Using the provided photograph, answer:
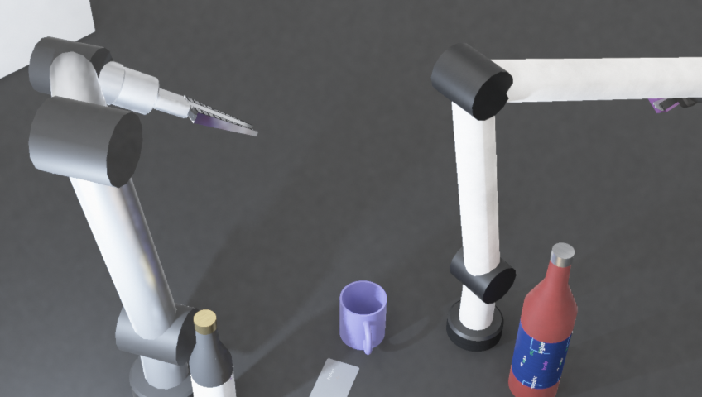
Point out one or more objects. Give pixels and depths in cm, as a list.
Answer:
- bottle (545,330): 142.3 cm

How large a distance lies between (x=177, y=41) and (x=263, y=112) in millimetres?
321

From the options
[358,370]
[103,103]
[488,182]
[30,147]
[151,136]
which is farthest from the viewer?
[151,136]

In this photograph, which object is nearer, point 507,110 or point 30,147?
point 30,147

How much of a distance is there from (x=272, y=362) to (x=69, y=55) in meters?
0.56

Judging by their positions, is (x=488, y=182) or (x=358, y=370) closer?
(x=488, y=182)

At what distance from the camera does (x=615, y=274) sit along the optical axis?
1741 millimetres

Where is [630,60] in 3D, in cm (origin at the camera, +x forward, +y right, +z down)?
(130.7, 36.1, -17.8)

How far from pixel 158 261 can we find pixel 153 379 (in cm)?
25.5

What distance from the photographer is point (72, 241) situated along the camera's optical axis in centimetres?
178.2

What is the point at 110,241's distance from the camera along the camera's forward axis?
1232mm

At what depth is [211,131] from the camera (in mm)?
2005

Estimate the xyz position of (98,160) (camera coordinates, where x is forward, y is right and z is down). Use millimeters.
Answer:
(1086, -272, -40)

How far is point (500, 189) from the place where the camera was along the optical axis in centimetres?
189.3

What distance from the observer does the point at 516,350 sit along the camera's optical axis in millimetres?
1501

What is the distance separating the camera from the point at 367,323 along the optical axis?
61.41 inches

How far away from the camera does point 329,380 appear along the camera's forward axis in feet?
5.15

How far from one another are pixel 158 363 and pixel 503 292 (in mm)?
528
